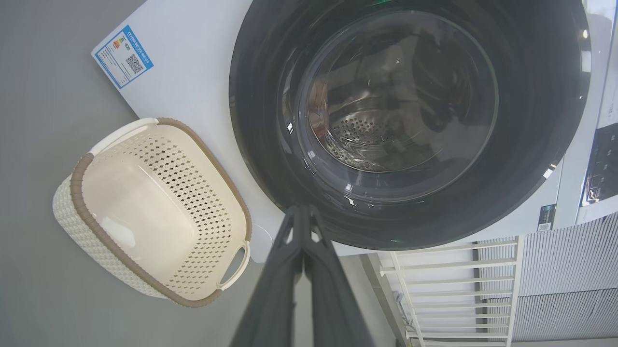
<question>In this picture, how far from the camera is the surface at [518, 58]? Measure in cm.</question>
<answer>25.8</answer>
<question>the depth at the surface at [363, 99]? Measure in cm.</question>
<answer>37.2</answer>
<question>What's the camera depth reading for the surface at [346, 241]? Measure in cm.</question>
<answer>44.5</answer>
